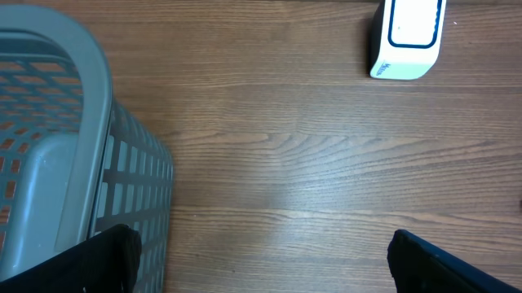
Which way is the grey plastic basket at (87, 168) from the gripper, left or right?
left
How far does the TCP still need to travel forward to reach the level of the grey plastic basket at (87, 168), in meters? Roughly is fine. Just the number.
0.06
